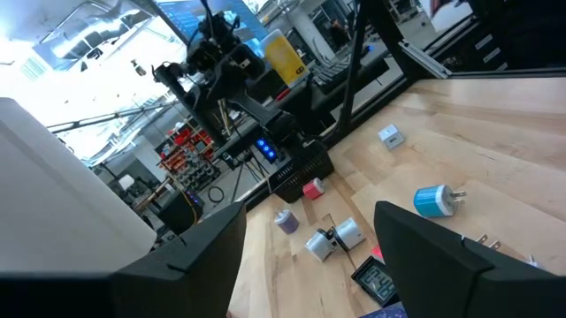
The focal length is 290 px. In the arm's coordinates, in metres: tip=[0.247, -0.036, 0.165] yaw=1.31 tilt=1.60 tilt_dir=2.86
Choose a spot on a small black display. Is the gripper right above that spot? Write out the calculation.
Small black display: at (370, 276)
Going straight down, the gripper lands: below the image
Offset right in the image: about -0.039 m
Offset up in the image: about 0.153 m
Image right, in the arm's axes = (cos(yaw), sin(yaw)) = (cos(1.31), sin(1.31)) = (0.258, 0.966)
Image up, in the arm's axes = (-sin(yaw), cos(yaw)) = (-0.966, 0.258)
Move = offset right * image right + offset up * image up = -0.039 * (0.258, 0.966) + 0.153 * (-0.966, 0.258) = (-0.158, 0.002) m
Target = tip + move = (0.247, -0.036) + (-0.158, 0.002) = (0.089, -0.034) m
Distance to move = sqrt((-0.158)^2 + 0.002^2) = 0.158 m
Lined up (within 0.02 m)? 0.158 >= 0.02, so no
